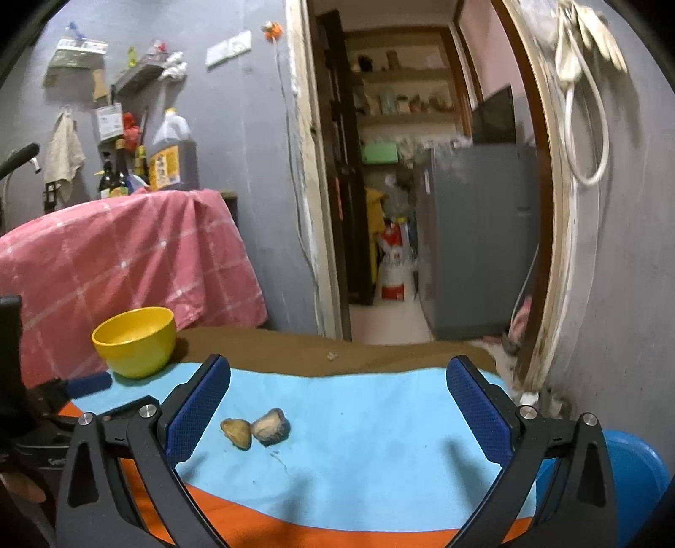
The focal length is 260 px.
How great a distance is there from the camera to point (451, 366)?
0.103 metres

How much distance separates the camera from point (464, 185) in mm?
849

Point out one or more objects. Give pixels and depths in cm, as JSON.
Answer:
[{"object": "lumpier pale grey-brown scrap", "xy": [270, 426], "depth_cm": 18.8}, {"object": "round yellow plastic bowl", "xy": [135, 340], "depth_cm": 23.7}, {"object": "table", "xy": [379, 471], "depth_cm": 13.8}, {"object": "flatter brownish scrap", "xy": [236, 432], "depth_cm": 18.8}]

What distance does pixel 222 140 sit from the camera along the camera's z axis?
63.4 centimetres

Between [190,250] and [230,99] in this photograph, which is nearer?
[190,250]

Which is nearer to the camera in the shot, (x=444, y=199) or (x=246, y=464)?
(x=246, y=464)

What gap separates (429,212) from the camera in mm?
1028

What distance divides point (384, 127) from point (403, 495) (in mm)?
2004

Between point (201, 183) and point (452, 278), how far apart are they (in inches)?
38.93

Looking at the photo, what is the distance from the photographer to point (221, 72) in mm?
555

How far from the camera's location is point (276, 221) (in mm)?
684

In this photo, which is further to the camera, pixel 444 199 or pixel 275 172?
pixel 444 199

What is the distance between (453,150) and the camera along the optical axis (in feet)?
2.662

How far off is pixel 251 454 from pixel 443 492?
15.4cm

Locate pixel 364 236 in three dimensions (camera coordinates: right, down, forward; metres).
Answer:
(0.174, -0.260, 1.493)

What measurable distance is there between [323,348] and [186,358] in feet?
0.643

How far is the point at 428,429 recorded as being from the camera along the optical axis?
0.157 metres

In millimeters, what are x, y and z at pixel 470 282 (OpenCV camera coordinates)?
(563, 5, 974)
